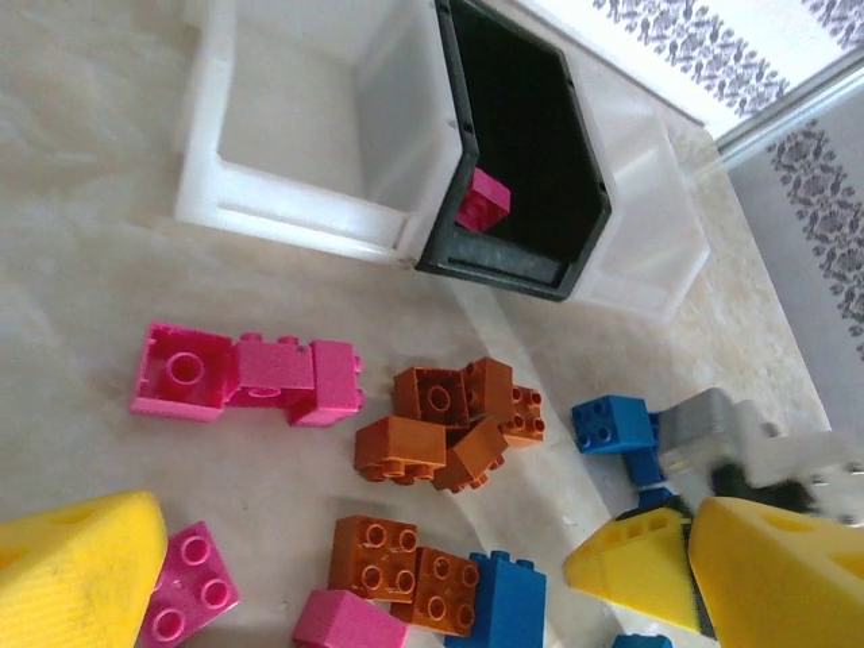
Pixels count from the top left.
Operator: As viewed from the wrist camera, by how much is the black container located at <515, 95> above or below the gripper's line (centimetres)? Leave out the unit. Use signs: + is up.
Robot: 6
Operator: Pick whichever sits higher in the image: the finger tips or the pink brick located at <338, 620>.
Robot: The finger tips
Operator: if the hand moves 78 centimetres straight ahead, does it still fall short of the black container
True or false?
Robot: False
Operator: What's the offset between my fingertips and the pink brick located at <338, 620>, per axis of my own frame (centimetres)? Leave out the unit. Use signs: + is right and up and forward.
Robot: (-3, -11, 6)
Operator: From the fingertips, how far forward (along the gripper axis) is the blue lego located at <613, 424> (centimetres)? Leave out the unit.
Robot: 20
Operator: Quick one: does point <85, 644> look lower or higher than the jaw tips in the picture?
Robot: Lower
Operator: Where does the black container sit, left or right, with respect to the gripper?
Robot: right
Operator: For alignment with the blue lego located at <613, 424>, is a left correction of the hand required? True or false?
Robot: False
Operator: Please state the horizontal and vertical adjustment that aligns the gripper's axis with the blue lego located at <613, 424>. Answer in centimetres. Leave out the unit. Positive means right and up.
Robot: (12, -13)
